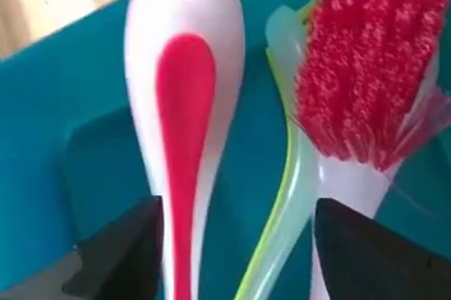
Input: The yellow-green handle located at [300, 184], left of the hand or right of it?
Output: Right.
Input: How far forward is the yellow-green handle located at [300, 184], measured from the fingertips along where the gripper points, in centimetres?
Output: 5.1 centimetres.
